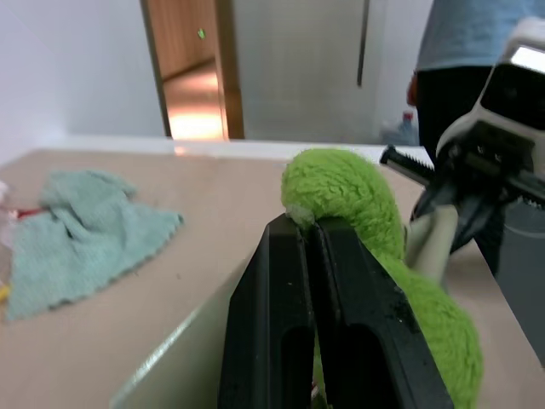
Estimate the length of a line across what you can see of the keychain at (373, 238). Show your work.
True span ≈ 7.2 cm
Edges: (299, 153), (482, 364)
Span in the image = √((482 − 299)² + (364 − 153)²) = 279 px
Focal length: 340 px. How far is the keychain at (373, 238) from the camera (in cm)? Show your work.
Depth = focal length × true span / span in the image = 340 × 7.2 / 279 = 8.8 cm
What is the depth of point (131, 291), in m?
0.339
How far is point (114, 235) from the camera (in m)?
0.391
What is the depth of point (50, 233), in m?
0.359
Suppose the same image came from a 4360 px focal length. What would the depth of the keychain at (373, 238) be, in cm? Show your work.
Depth = focal length × true span / span in the image = 4360 × 7.2 / 279 = 112.5 cm
